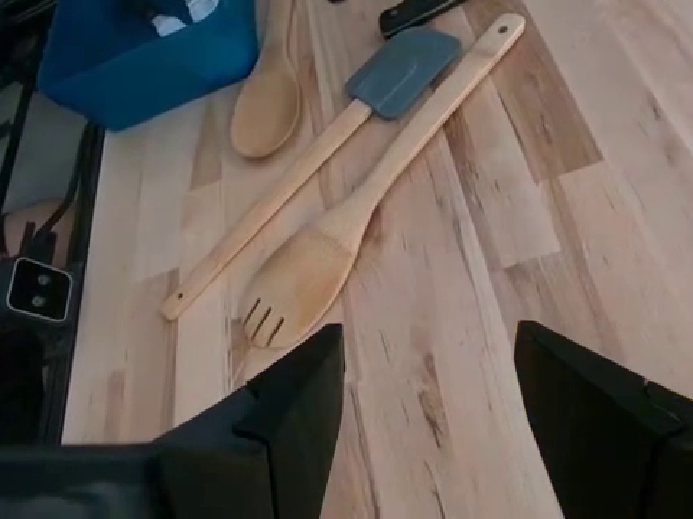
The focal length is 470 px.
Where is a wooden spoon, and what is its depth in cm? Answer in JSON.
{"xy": [266, 113], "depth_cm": 39.4}
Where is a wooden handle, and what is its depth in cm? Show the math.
Location: (357, 113)
Edges: (164, 315), (365, 104)
Apparent size = √((365 − 164)² + (315 − 104)²) = 291 px
Real size ≈ 21.7 cm
Distance = focal length × real size / apparent size = 470 × 21.7 / 291 = 35.0 cm
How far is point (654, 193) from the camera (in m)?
0.269
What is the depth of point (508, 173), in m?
0.304
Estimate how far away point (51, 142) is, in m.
2.178
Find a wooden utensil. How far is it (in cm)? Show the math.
Location: (415, 56)
Edges: (161, 310), (440, 32)
Apparent size = √((440 − 161)² + (310 − 32)²) = 394 px
Real size ≈ 30.1 cm
Distance = focal length × real size / apparent size = 470 × 30.1 / 394 = 35.9 cm
